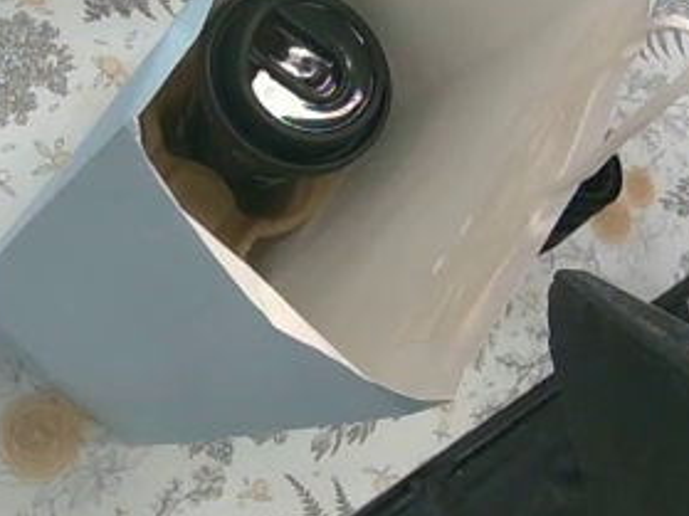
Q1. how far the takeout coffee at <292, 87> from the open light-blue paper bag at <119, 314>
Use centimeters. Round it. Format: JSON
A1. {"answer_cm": 14}

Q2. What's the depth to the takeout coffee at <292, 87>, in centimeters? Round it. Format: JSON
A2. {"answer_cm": 41}

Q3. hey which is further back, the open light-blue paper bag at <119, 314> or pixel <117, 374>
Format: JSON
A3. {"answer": "pixel <117, 374>"}

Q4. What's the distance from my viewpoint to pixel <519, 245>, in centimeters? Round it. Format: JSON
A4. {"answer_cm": 27}

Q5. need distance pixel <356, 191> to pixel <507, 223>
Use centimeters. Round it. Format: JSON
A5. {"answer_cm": 18}

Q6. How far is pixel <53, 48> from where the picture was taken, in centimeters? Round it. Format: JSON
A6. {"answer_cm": 49}

